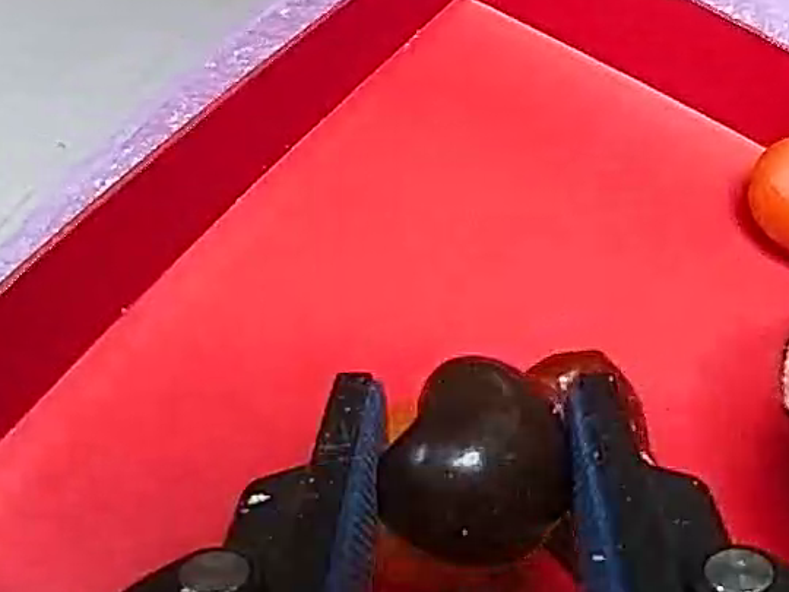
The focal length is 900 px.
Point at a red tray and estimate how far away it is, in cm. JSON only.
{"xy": [507, 146], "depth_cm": 22.9}
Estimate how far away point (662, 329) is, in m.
0.20
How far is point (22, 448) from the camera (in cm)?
13.9
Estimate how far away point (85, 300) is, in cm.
14.9
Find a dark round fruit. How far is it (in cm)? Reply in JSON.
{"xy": [475, 483], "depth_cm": 10.4}
